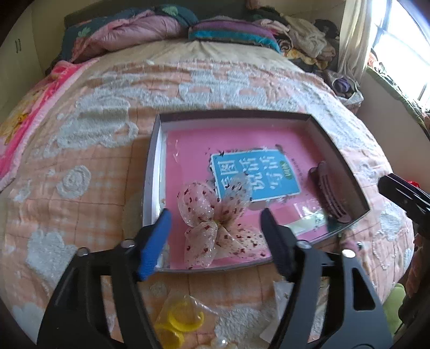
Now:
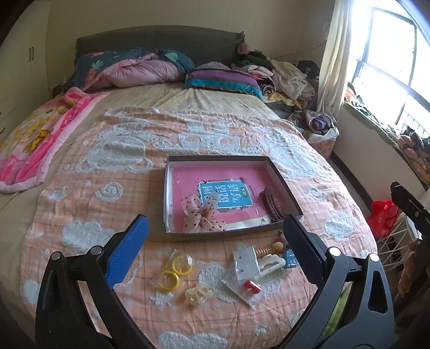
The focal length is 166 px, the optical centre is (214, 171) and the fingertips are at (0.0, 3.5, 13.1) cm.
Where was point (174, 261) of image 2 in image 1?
[171, 311]
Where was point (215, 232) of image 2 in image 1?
[245, 260]
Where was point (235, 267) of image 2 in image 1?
[276, 306]
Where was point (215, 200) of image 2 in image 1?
[244, 192]
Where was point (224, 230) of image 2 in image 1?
[261, 254]
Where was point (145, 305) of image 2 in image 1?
out of view
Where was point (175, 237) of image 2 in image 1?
[170, 272]
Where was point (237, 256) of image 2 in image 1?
[281, 293]
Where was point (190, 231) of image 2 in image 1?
[198, 262]
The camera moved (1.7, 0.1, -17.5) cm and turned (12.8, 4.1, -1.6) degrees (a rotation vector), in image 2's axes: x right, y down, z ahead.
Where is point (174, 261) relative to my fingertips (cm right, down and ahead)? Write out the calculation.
Same point in image 1: (171, 311)
Lens distortion: too large to triangulate
Estimated depth ≈ 25.5 cm
Right of the camera ≈ -7.1 cm
Down from the camera ≈ 15.9 cm
From the fingertips = (right, down, depth) - fingertips = (-7.1, 15.9, 25.5) - (0.0, 3.5, 13.1) = (-7.1, 12.4, 12.4) cm
Between the fingers? no
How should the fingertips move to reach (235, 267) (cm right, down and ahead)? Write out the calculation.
Same point in image 1: (276, 306)
Lens distortion: too large to triangulate
Estimated depth ≈ 26.0 cm
Right of the camera ≈ 3.8 cm
Down from the camera ≈ 17.4 cm
From the fingertips = (right, down, depth) - fingertips = (3.8, 17.4, 26.0) - (0.0, 3.5, 13.1) = (3.8, 13.9, 12.9) cm
Between the fingers? no
